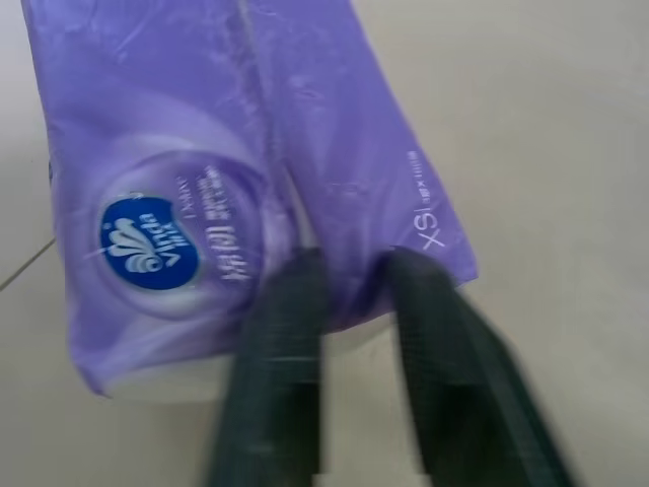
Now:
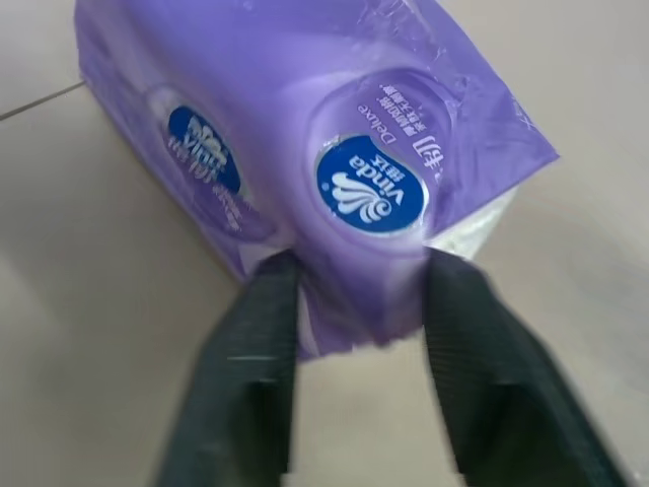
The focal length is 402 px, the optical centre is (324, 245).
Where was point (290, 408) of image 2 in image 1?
on the gripper
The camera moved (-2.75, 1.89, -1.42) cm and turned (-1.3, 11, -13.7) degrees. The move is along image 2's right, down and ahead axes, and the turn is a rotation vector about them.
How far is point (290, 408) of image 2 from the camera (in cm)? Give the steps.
Match in image 1: it moves with the camera, so can't triangulate
Depth ≈ 7.0 cm
